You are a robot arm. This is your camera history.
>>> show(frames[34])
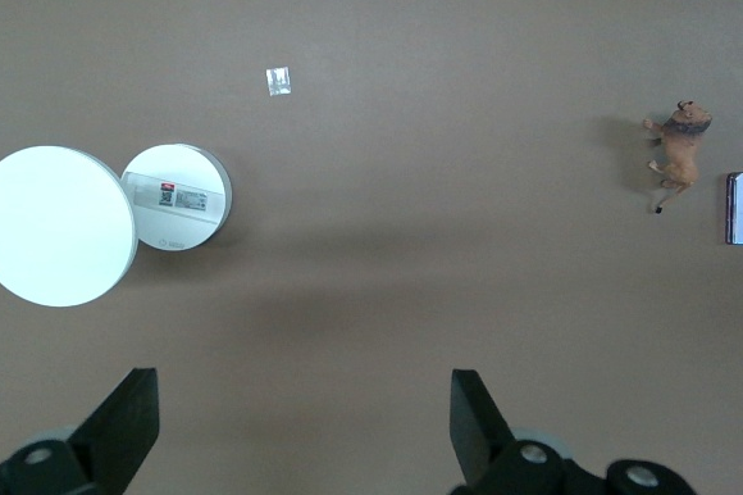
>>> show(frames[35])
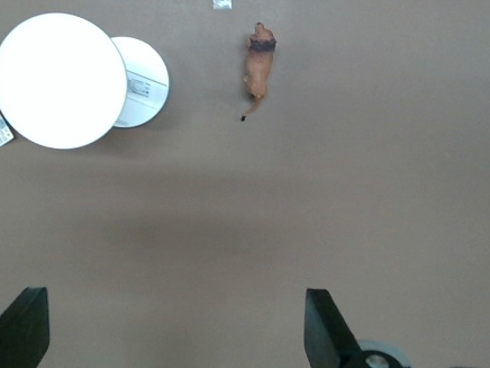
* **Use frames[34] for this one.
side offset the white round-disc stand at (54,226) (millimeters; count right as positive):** -191
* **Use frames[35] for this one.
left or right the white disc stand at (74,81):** left
